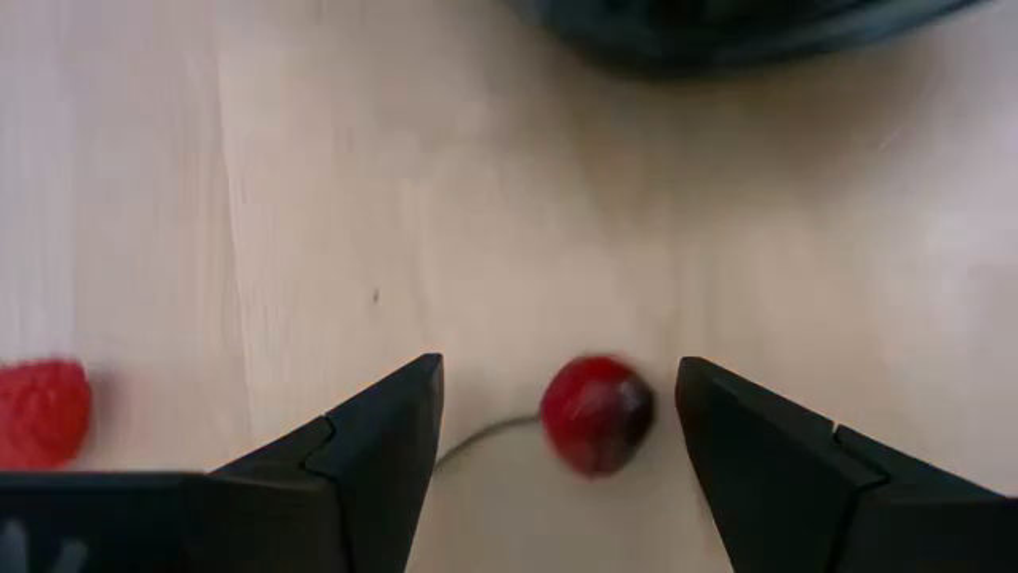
### the dark red berry, width
Use centimetres. Tell me briefly.
2.5 cm, roughly.

### Tell me the distance from the viewpoint to the raspberry. Use centimetres. Answer in a sentence.
It's roughly 12.3 cm from the lens.

